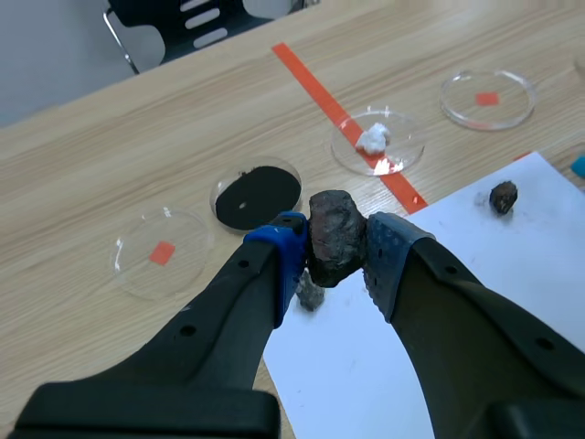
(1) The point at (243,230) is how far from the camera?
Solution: approximately 0.320 meters
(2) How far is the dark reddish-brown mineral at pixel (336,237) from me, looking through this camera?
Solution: approximately 0.121 meters
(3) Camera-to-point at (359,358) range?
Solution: approximately 0.250 meters
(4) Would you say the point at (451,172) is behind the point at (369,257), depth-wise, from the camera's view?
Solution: yep
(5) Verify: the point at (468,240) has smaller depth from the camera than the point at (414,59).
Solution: yep
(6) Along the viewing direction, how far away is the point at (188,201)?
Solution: approximately 0.351 meters
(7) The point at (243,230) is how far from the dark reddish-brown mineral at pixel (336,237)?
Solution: approximately 0.207 meters
